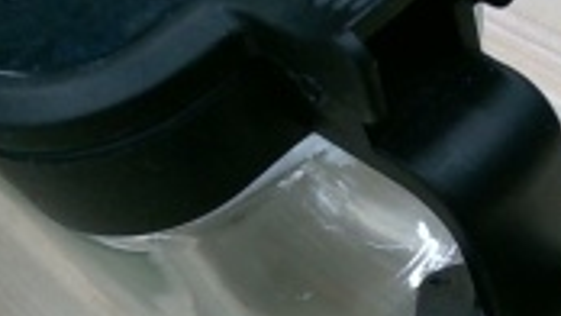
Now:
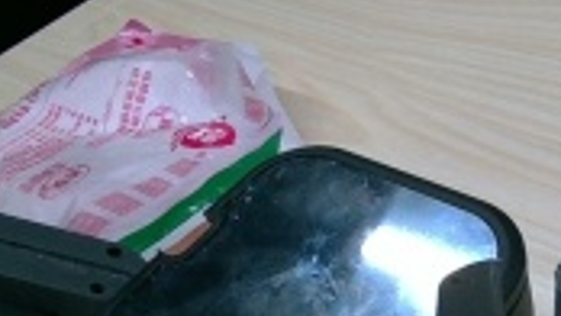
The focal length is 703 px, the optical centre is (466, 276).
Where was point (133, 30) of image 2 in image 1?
out of view
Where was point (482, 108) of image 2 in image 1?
out of view
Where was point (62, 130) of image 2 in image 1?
out of view
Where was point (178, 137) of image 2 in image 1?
out of view
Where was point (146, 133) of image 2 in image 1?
out of view
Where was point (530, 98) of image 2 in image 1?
out of view
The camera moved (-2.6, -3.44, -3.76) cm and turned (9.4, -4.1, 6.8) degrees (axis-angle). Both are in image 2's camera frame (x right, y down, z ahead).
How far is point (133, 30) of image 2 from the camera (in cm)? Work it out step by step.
Same point in image 1: out of view, so can't triangulate
Depth ≈ 39.7 cm
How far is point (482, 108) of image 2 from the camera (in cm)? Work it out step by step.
Same point in image 1: out of view, so can't triangulate
Depth ≈ 31.0 cm
